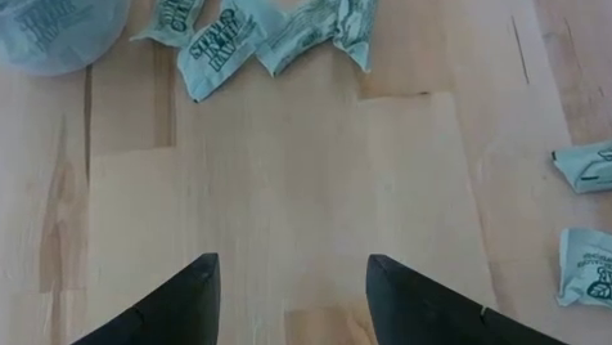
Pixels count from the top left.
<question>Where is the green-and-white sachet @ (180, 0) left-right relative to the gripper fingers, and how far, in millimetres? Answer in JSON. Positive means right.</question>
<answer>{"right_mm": -50}</answer>
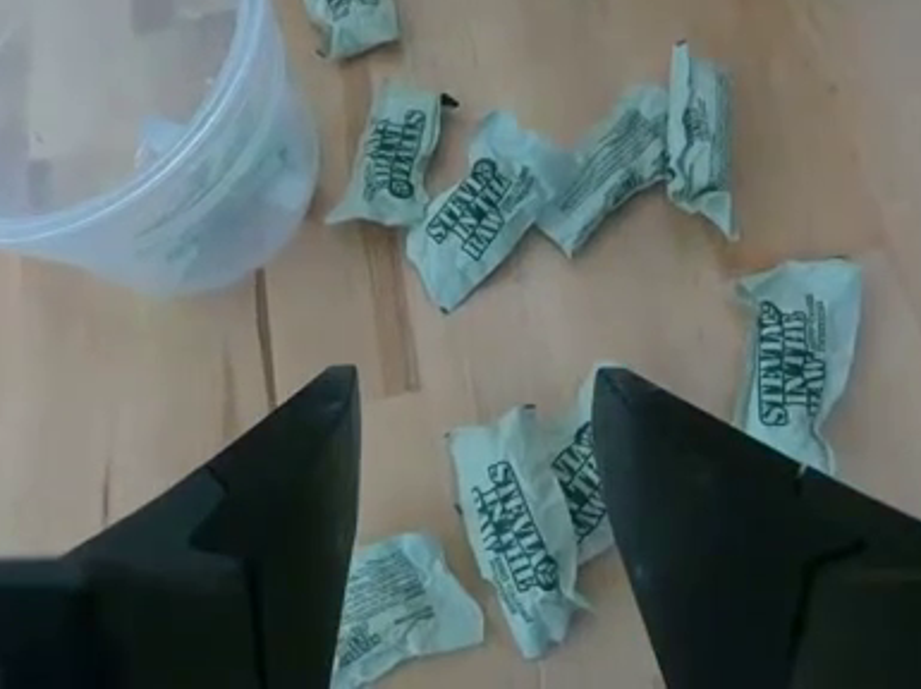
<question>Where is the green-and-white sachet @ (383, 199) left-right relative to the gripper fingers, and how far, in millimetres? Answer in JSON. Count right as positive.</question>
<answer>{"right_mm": -18}</answer>
